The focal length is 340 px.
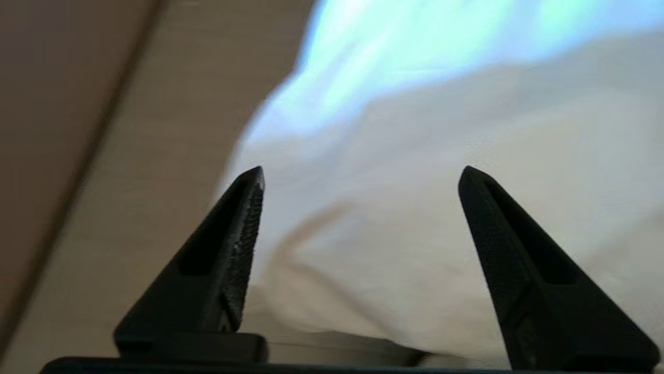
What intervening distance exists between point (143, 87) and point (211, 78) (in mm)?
203

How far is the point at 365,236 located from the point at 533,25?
254mm

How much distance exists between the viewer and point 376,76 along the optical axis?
12.40 inches

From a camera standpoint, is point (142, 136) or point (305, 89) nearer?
point (305, 89)

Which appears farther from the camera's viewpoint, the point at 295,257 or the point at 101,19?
the point at 101,19

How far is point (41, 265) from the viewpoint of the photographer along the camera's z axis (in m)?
0.806

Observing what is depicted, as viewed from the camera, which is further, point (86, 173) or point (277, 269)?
point (86, 173)

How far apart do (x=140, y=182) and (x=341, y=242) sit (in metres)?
0.853

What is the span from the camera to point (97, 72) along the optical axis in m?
0.921

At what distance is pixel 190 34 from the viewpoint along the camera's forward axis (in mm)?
1102

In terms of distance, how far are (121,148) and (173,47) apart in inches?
14.86

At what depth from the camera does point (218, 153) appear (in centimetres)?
96.4

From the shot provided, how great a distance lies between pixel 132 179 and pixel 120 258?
0.215 m

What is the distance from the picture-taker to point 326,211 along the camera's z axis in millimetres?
258

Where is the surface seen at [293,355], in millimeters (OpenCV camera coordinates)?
(-92, 381, 783)

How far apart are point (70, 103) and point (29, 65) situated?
4.78 inches

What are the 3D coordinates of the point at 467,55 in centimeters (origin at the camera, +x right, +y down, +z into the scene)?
(13.1, -13.3, 32.9)

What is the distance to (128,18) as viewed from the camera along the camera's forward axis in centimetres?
101.5

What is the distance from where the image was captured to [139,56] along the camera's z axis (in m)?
1.060

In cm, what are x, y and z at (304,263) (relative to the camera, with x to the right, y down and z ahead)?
(-2.2, 5.5, 26.1)

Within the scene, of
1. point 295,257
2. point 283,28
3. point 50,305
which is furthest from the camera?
point 283,28

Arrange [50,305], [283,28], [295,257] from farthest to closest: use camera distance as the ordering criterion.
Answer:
[283,28] > [50,305] > [295,257]

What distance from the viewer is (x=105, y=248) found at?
850 millimetres
